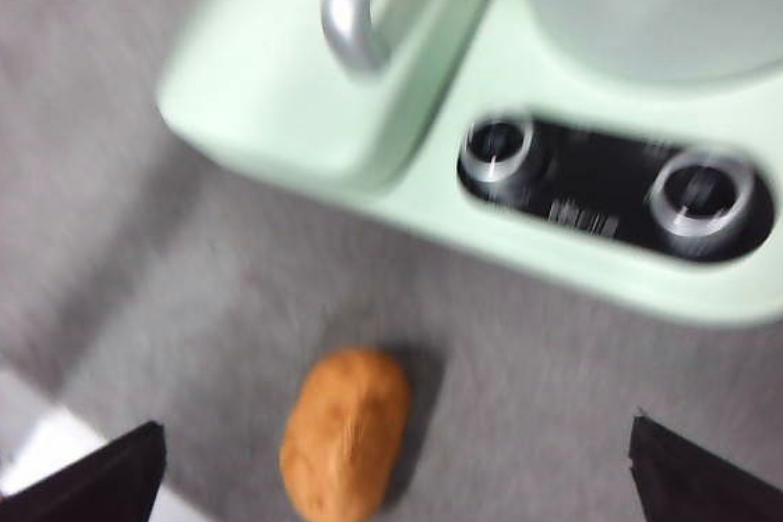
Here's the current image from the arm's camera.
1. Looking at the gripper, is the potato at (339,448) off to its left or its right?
left
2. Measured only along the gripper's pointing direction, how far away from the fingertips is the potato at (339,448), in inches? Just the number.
5.7
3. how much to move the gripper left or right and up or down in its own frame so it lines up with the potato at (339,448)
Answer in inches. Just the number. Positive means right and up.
-1.1, -4.1
